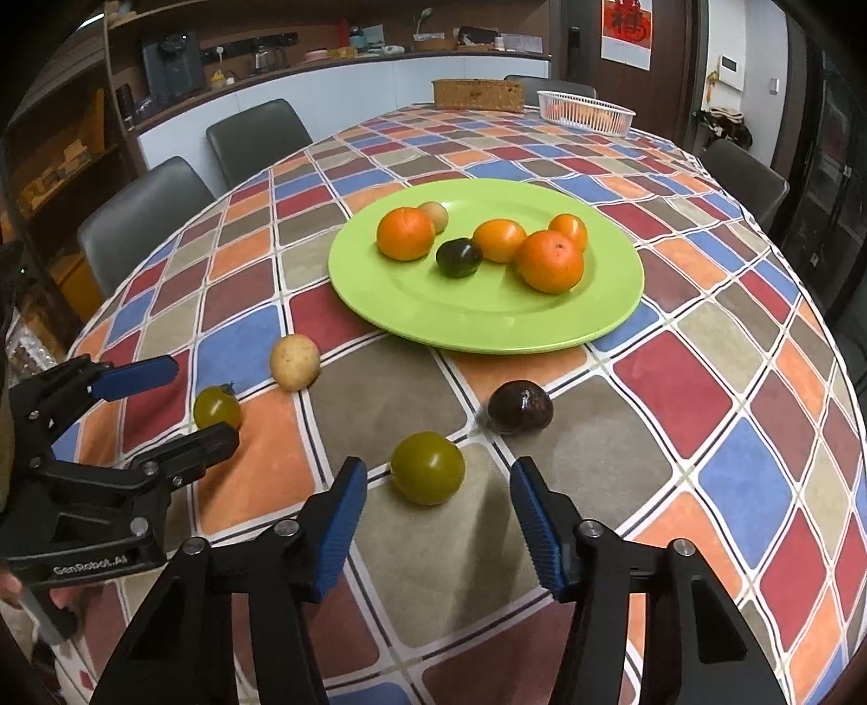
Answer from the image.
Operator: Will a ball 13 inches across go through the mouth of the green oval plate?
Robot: no
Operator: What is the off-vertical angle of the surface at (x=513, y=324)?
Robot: ~70 degrees
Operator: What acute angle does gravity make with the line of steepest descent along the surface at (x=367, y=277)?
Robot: ~72 degrees
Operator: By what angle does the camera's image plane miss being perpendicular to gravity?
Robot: ~41 degrees
